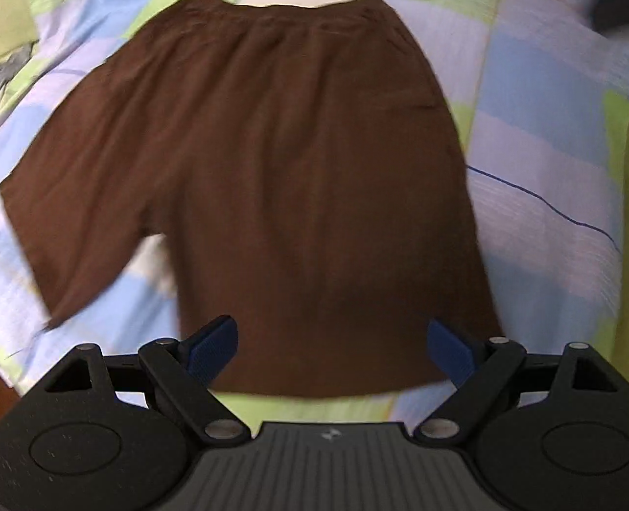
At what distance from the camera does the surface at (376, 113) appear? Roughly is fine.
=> Looks like 0.30 m.
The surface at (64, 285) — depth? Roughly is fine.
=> Estimated at 0.30 m.
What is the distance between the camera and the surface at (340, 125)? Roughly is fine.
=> Estimated at 0.30 m.
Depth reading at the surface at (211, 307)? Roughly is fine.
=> Depth: 0.27 m.
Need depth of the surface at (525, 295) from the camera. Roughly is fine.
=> Somewhere near 0.25 m.
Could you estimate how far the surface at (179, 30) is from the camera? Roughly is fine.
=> 0.39 m from the camera.
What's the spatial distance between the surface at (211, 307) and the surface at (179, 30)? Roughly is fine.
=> I'd say 0.37 m.
